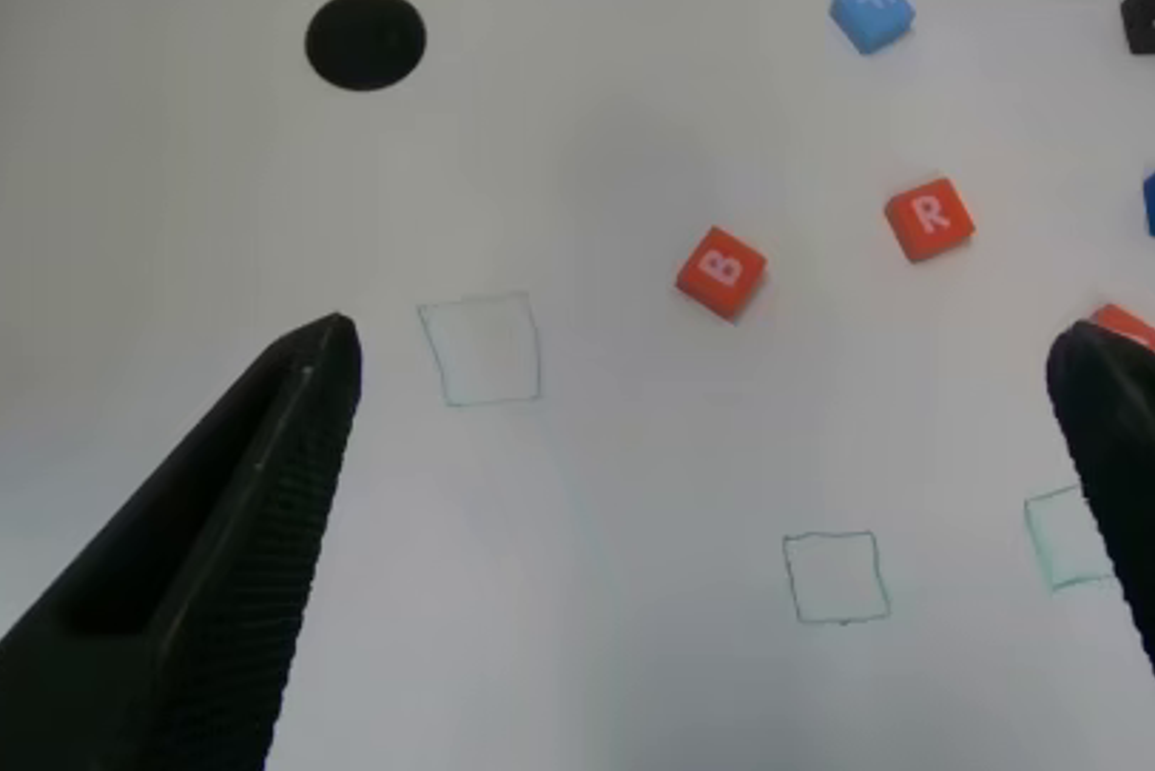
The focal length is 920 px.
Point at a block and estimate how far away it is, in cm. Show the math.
Pixel: (721, 271)
Opposite edges: (703, 302), (743, 242)
Apparent size = sqrt((743 - 703)**2 + (302 - 242)**2) = 72 px
Physical size ~ 3.3 cm
Depth = focal length * physical size / apparent size = 920 * 3.3 / 72 = 42.2 cm
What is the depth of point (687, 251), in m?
0.432
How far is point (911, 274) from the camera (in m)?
0.434
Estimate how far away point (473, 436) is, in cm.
40.2
